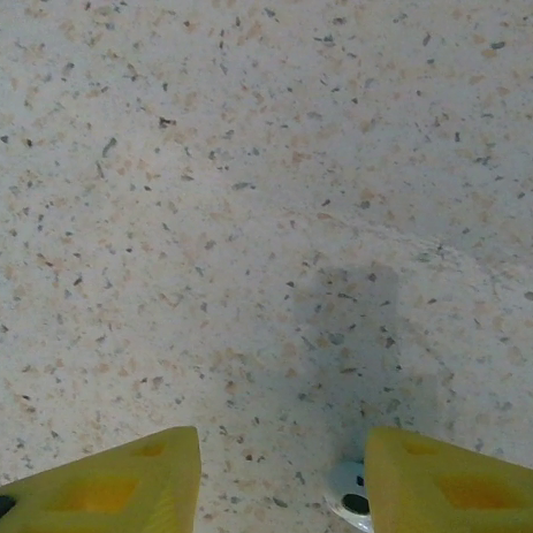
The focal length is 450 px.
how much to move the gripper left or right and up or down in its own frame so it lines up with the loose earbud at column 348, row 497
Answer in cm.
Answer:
1.8 to the right, 2.9 down
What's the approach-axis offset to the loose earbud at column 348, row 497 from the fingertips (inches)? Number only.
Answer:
0.4
